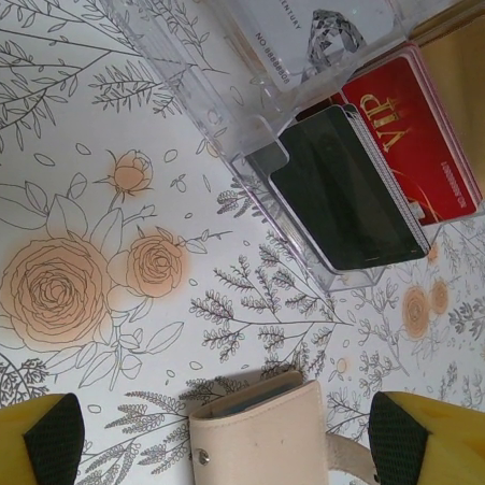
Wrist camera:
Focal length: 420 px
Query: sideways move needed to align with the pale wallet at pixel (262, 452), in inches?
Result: right 0.7 in
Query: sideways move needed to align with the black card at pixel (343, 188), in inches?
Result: right 2.3 in
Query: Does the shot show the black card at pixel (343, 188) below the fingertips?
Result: no
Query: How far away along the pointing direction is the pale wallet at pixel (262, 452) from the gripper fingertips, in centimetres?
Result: approximately 5.9 cm
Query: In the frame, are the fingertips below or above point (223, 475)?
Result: above
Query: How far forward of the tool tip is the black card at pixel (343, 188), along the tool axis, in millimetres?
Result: approximately 124 mm
